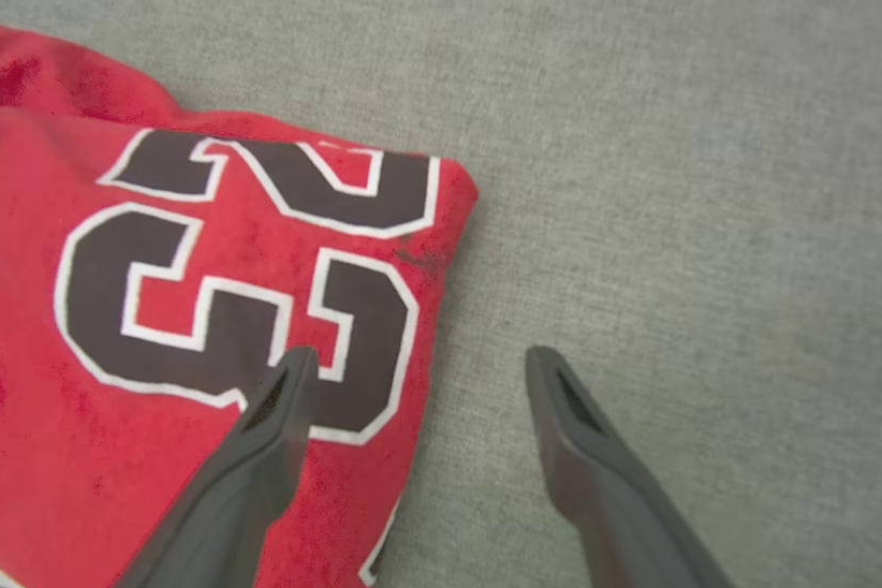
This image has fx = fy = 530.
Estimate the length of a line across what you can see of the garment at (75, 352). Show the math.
Actual size ≈ 14.8 cm
Edge pixels: (8, 573), (158, 85)
Size in the image = √((158 − 8)² + (573 − 85)²) = 511 px
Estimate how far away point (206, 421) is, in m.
0.119
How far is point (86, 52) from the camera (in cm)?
16.3
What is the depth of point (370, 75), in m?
0.174
